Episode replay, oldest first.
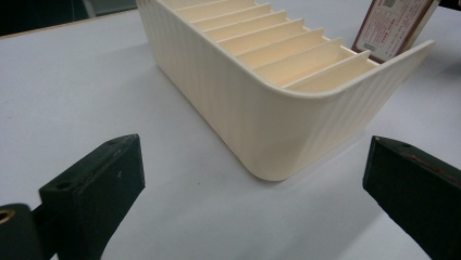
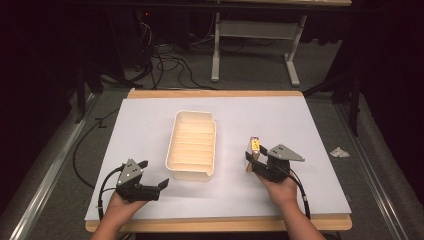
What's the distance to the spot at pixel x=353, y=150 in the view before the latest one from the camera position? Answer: around 0.254 metres
